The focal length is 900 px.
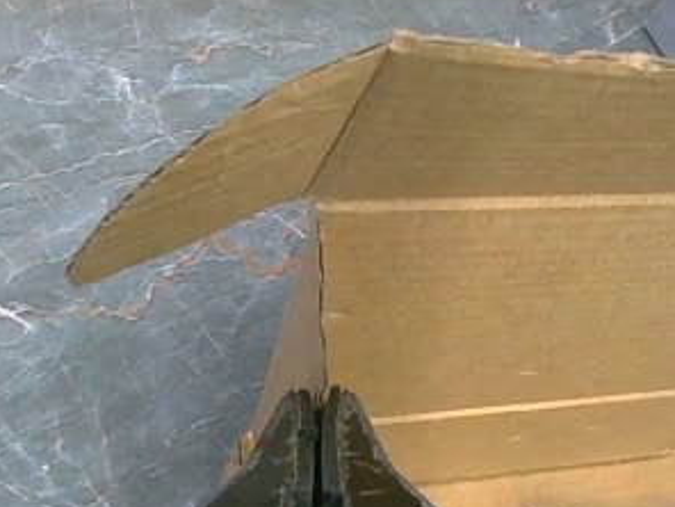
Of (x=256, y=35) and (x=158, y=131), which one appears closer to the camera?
(x=158, y=131)

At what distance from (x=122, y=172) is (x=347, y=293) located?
0.487 ft

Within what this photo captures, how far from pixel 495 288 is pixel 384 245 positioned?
0.03 meters

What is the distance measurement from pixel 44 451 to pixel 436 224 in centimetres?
15.1

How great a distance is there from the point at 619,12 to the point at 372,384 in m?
0.24

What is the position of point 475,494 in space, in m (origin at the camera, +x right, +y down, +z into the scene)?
(0.042, 0.073, 0.268)

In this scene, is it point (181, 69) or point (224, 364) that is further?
point (181, 69)

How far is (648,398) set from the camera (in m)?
0.24

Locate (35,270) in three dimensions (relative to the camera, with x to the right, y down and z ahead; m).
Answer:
(-0.091, 0.005, 0.267)

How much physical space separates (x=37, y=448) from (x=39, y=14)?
5.81 inches

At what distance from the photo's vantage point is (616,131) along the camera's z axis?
5.18 inches

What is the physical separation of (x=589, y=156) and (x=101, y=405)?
6.66 inches

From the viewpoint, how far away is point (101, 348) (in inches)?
10.32

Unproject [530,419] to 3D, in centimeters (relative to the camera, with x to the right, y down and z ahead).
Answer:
(5.1, 4.4, 23.5)

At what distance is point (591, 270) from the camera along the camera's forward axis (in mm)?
171

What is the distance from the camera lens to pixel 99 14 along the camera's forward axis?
1.016 ft

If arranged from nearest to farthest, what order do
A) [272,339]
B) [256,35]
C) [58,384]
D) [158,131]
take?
[58,384] → [272,339] → [158,131] → [256,35]

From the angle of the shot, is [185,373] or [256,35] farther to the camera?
[256,35]

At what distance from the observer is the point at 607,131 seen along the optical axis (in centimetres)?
13.1

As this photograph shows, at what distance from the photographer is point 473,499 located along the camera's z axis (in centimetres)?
26.7

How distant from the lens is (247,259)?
0.28 metres

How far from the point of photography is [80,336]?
0.26m

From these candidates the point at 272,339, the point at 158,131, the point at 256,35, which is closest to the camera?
the point at 272,339
